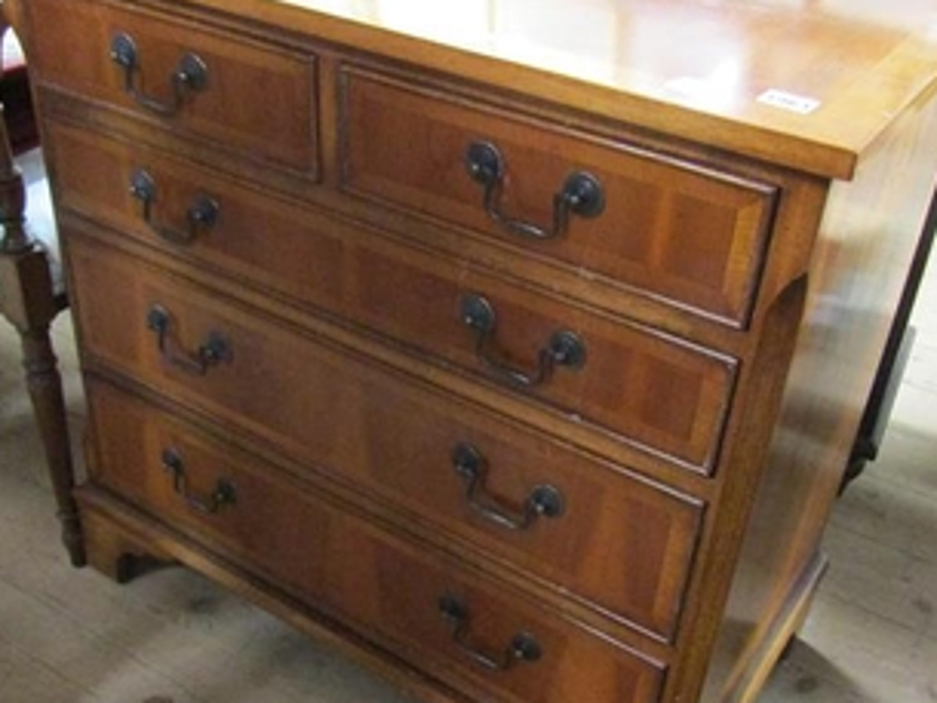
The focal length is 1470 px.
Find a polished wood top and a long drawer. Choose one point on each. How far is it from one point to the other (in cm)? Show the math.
Polished wood top: at (539, 4), depth ≈ 120.2 cm
Long drawer: at (407, 296), depth ≈ 126.0 cm
Gap across the image ≈ 26.0 cm
Depth gap = 126.0 - 120.2 = 5.8 cm
Distance = √(gap across the image² + depth gap²) = √(26.0² + 5.8²) = 26.6 cm
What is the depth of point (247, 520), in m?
1.570
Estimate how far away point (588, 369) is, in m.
1.182
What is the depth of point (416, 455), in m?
1.353
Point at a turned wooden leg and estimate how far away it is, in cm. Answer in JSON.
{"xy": [23, 268], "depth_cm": 155.1}
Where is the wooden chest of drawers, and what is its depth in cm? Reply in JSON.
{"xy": [483, 280], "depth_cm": 120.1}
